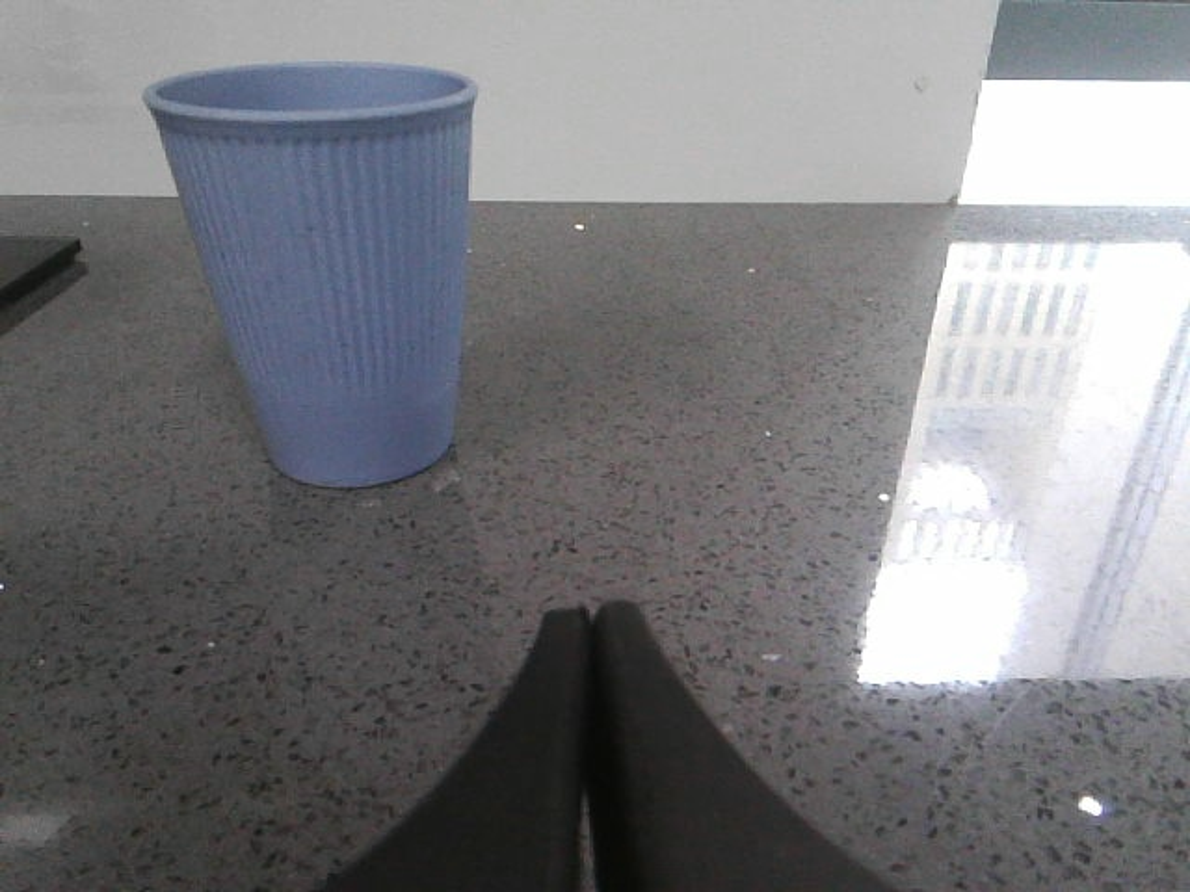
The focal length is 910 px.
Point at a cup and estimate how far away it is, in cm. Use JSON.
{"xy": [326, 279], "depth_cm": 22.0}
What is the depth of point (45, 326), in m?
0.375
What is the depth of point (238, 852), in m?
0.165
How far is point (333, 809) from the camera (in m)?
0.173
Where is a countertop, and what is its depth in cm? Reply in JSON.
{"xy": [707, 428], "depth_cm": 30.7}
